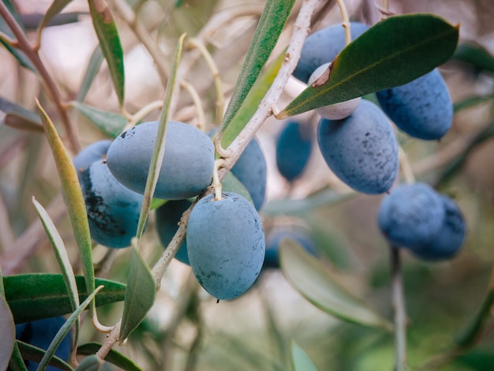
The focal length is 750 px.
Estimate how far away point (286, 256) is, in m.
0.233
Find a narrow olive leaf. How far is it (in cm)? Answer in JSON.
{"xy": [71, 196], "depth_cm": 14.9}
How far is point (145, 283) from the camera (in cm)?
13.3
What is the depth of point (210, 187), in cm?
15.1
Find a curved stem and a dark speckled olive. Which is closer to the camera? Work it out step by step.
Curved stem: at (215, 75), depth ≈ 19.9 cm
Dark speckled olive: at (175, 163), depth ≈ 14.3 cm
Comparison: 14.3 < 19.9
Closer to the camera: dark speckled olive
